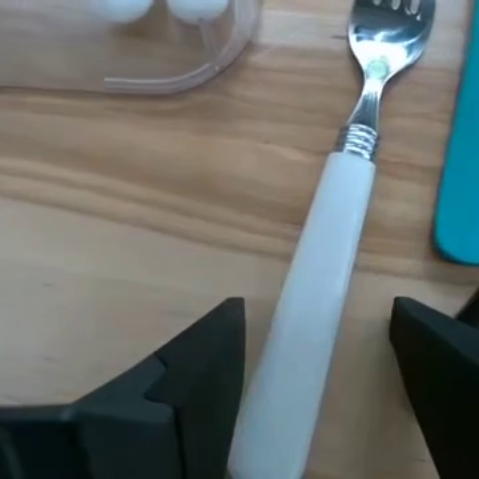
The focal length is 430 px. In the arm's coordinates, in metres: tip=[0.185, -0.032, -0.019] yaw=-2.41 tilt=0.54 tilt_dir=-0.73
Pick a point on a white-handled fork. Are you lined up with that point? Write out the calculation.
White-handled fork: at (319, 272)
Going straight down, the gripper lands at: (326, 311)
Offset right in the image ≈ -0.001 m
Offset up in the image ≈ 0.009 m
Image right, in the arm's axes = (cos(yaw), sin(yaw)) = (cos(-2.41), sin(-2.41)) = (-0.744, -0.668)
Image up, in the arm's axes = (-sin(yaw), cos(yaw)) = (0.668, -0.744)
Move = offset right * image right + offset up * image up = -0.001 * (-0.744, -0.668) + 0.009 * (0.668, -0.744) = (0.007, -0.006) m
New position = tip + move = (0.185, -0.032) + (0.007, -0.006) = (0.192, -0.038) m
Distance to move = sqrt(0.007^2 + (-0.006)^2) = 0.009 m
Lined up (within 0.02 m)? 0.009 < 0.02, so yes
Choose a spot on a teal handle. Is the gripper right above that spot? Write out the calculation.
Teal handle: at (470, 147)
Going straight down, the gripper lands at: (326, 311)
Offset right in the image ≈ 0.040 m
Offset up in the image ≈ 0.045 m
Image right, in the arm's axes = (cos(yaw), sin(yaw)) = (cos(-2.41), sin(-2.41)) = (-0.744, -0.668)
Image up, in the arm's axes = (-sin(yaw), cos(yaw)) = (0.668, -0.744)
Move = offset right * image right + offset up * image up = 0.040 * (-0.744, -0.668) + 0.045 * (0.668, -0.744) = (0.000, -0.060) m
New position = tip + move = (0.185, -0.032) + (0.000, -0.060) = (0.185, -0.092) m
Distance to move = sqrt(0.000^2 + (-0.060)^2) = 0.060 m
Lined up (within 0.02 m)? 0.060 >= 0.02, so no
